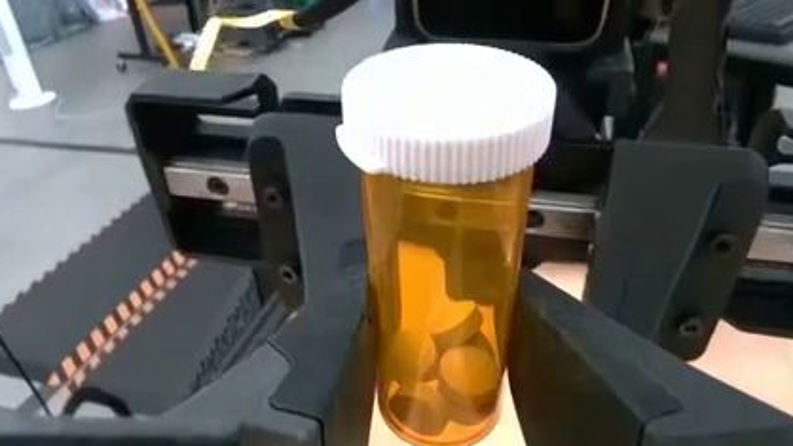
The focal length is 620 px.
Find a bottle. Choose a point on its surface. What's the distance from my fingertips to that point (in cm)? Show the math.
Where the fingertips would meet: pixel (435, 303), depth ≈ 11.0 cm
Bottle: pixel (446, 105), depth ≈ 6.9 cm
Forward = object depth - fingertip depth = 6.9 - 11.0 = -4.1 cm
Right of the fingertips ≈ -0.2 cm
Down from the fingertips ≈ -2.9 cm
Distance = √(forward² + right² + down²) = √((-4.1)² + (-0.2)² + (-2.9)²) = 5.0 cm
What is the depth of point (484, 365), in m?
0.09
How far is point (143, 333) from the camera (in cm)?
189.5
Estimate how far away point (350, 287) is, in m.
0.10
